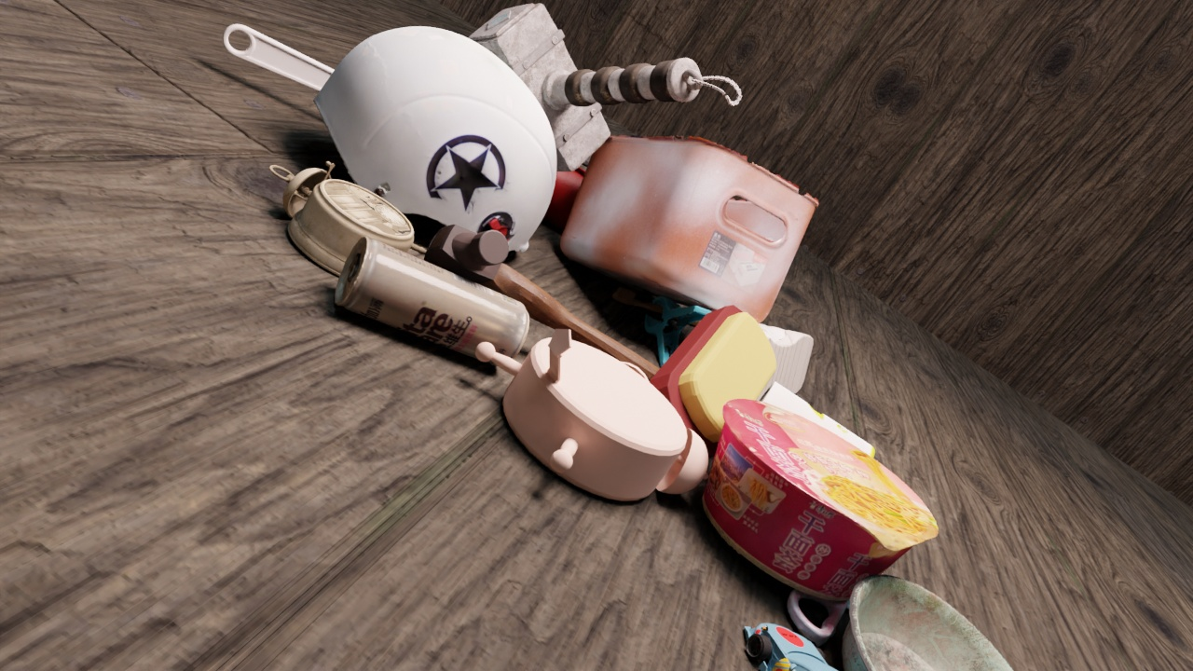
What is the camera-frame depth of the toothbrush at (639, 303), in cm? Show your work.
Edges: (611, 295), (697, 320)
True size parallel to the image plane ≈ 11.2 cm
Size in pixels = √((697 - 611)² + (320 - 295)²) = 90 px
Focal length ≈ 860 px
Distance from the camera = focal length · true size / size in pixels = 860 · 11.2 / 90 = 107.0 cm
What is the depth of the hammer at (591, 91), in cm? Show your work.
Edges: (471, 34), (741, 98)
True size parallel to the image plane ≈ 28.4 cm
Size in pixels = √((741 - 471)² + (98 - 34)²) = 277 px
Distance from the camera = focal length · true size / size in pixels = 860 · 28.4 / 277 = 88.2 cm
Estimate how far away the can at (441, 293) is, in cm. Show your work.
Edges: (342, 268), (524, 341)
True size parallel to the image plane ≈ 14.4 cm
Size in pixels = √((524 - 342)² + (341 - 268)²) = 196 px
Distance from the camera = focal length · true size / size in pixels = 860 · 14.4 / 196 = 63.2 cm
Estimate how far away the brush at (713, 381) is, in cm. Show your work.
Edges: (759, 323), (676, 409)
True size parallel to the image plane ≈ 10.5 cm
Size in pixels = √((759 - 676)² + (409 - 323)²) = 120 px
Distance from the camera = focal length · true size / size in pixels = 860 · 10.5 / 120 = 75.2 cm
